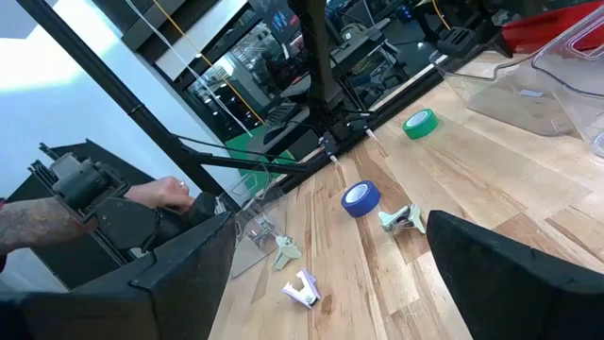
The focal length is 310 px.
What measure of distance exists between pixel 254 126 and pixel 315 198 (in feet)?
10.357

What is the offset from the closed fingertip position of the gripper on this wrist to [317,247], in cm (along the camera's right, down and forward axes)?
(0.4, 10.7, 38.6)

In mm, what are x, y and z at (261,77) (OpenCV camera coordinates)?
(-542, -1063, 3551)

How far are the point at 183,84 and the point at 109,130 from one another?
3.047ft

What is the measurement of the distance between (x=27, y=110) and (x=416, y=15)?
393.2 cm

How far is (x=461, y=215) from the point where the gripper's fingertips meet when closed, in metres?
0.288

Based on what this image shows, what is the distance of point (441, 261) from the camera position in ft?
0.325

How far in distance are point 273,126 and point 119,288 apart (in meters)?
1.245

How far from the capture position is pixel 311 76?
2.224ft

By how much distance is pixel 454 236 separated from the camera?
0.298 feet

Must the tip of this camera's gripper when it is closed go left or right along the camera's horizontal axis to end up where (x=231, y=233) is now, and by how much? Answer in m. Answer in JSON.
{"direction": "left", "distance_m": 0.036}

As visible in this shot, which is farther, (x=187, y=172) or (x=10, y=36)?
(x=10, y=36)

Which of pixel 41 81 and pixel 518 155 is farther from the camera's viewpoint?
pixel 41 81

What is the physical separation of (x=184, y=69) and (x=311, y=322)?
12.044 ft

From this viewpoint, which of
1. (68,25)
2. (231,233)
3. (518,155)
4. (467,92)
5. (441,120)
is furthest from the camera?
(68,25)

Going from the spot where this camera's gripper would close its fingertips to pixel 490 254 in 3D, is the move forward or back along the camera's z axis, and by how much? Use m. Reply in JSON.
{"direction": "back", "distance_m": 0.032}

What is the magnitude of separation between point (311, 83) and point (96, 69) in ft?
1.606

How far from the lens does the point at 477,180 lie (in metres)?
0.372

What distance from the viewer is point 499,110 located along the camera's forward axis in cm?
41.2

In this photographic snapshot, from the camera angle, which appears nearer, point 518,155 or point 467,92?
point 518,155

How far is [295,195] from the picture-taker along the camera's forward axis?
0.759m

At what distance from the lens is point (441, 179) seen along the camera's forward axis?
0.420 meters

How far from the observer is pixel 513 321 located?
0.070 metres

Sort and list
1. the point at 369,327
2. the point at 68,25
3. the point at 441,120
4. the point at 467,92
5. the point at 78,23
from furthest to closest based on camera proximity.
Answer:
the point at 78,23, the point at 68,25, the point at 441,120, the point at 467,92, the point at 369,327

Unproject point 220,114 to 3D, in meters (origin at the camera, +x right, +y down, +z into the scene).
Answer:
(-1.040, -0.649, 3.614)

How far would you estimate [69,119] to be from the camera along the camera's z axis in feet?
9.426

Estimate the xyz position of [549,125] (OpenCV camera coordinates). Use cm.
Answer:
(26.9, -5.0, 34.1)
